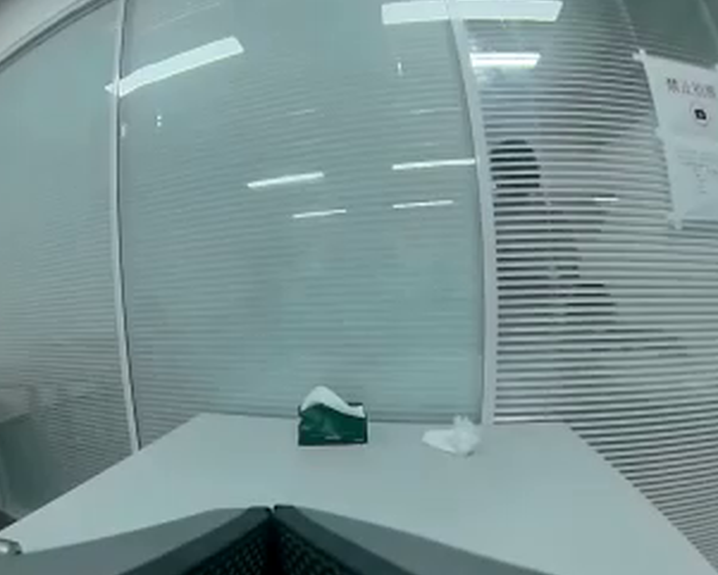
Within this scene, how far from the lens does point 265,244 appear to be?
92.2 centimetres

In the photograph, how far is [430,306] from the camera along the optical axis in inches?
34.69

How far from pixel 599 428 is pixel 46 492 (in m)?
2.021

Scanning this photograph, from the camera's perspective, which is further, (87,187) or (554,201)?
(87,187)

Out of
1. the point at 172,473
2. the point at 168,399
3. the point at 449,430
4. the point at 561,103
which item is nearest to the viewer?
the point at 172,473

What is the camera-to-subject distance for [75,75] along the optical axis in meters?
0.996

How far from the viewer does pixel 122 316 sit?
96.1cm

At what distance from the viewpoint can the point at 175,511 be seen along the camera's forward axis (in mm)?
442

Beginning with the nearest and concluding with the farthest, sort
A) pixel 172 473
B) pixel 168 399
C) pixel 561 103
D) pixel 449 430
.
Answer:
pixel 172 473 → pixel 449 430 → pixel 561 103 → pixel 168 399

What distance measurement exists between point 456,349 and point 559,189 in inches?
17.84

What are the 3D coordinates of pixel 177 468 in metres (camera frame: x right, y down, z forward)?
(-0.346, 0.356, 0.587)

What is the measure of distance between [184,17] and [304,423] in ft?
4.187

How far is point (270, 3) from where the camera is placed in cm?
92.5

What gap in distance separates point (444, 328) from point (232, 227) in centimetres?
60.6

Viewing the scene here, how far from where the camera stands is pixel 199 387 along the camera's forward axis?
3.081 ft

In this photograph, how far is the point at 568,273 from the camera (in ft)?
2.751

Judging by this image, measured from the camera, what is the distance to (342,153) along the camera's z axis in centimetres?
90.4

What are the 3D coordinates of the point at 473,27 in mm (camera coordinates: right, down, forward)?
(322, -675, 865)

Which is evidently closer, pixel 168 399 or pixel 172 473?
pixel 172 473

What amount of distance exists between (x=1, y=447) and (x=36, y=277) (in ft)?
3.048

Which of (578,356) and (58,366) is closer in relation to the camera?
(578,356)

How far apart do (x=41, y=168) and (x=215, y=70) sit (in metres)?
0.783

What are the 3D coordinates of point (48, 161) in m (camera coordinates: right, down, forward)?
(-1.110, -0.517, 1.004)
